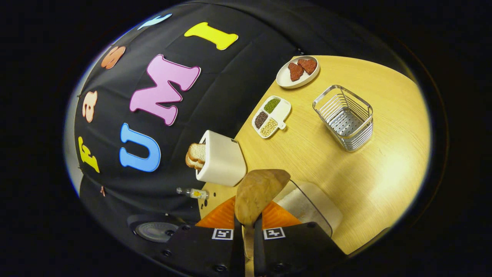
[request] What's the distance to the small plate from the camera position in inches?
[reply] about 17.4in
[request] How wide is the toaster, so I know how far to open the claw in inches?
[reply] about 6.5in
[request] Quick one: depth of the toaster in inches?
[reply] about 14.8in
